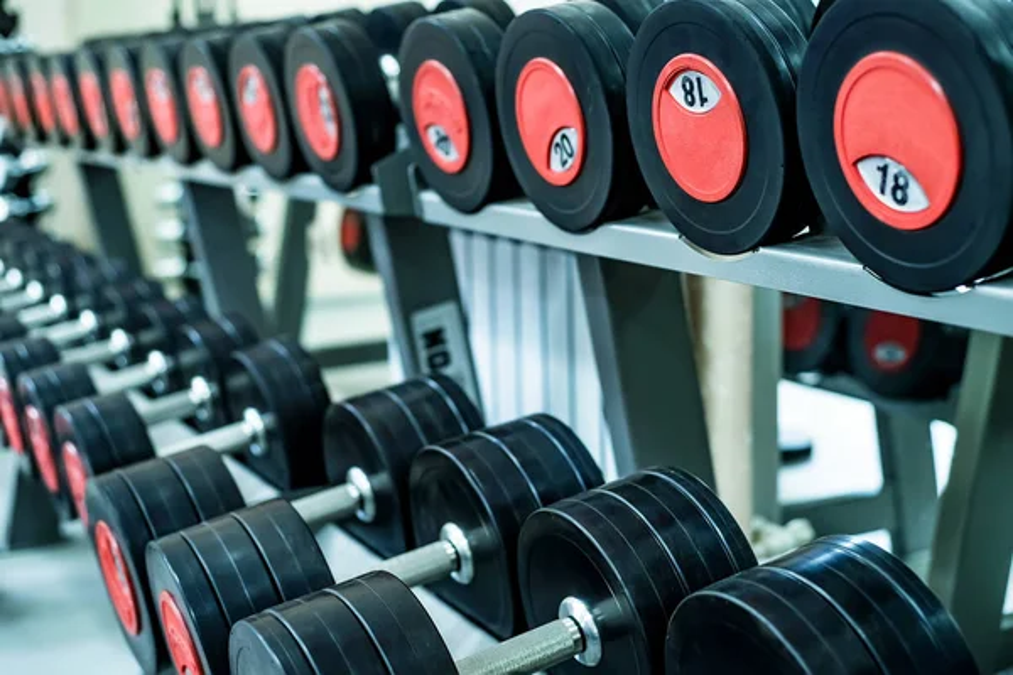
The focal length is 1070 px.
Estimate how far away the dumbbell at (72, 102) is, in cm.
219.5
